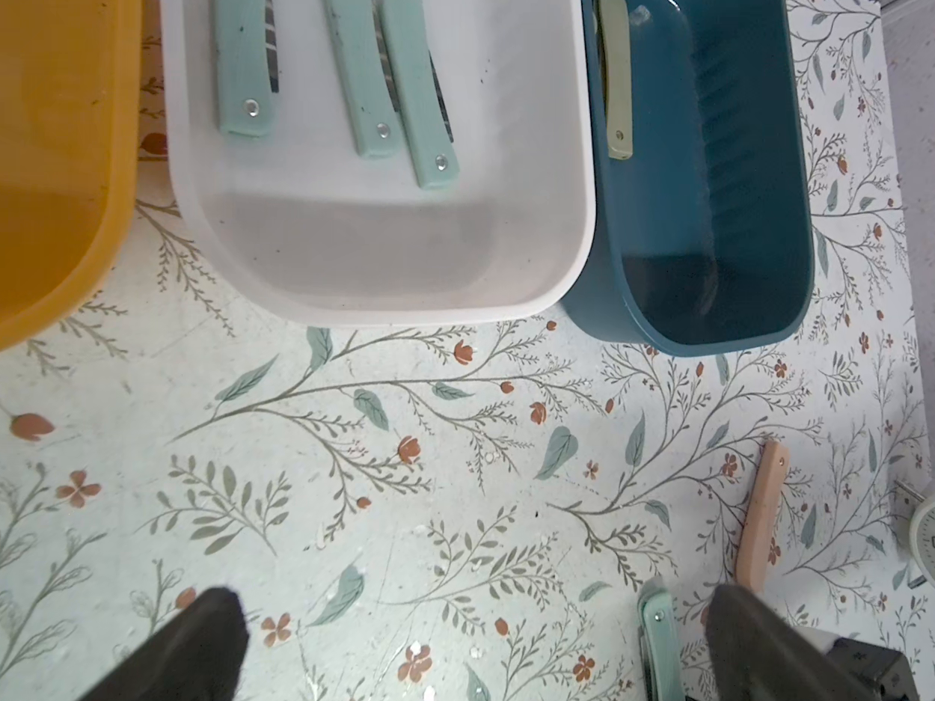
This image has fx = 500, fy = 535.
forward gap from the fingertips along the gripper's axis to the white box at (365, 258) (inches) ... 6.3
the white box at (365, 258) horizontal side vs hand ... left
